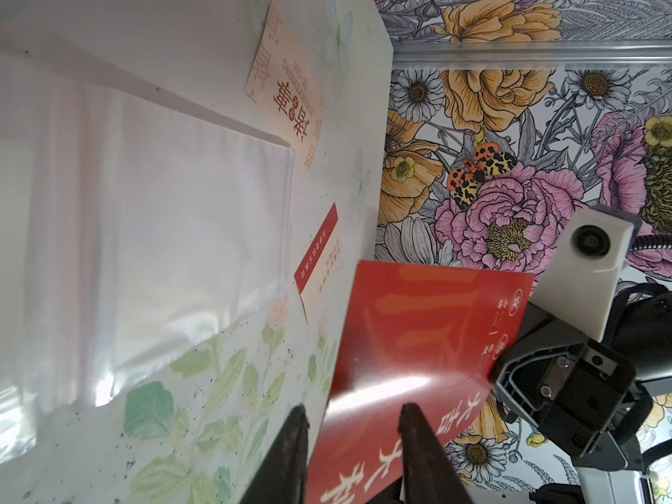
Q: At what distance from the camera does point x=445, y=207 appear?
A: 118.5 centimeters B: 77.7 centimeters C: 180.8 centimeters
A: B
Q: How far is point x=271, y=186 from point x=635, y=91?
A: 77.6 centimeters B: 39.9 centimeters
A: A
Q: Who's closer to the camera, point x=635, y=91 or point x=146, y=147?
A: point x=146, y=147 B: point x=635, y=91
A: A
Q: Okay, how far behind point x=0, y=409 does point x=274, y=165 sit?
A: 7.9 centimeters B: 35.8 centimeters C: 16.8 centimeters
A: C
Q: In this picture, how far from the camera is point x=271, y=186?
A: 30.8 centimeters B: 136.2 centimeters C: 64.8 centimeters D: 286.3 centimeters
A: A
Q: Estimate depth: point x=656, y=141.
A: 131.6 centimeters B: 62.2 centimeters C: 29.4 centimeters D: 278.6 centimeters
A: B
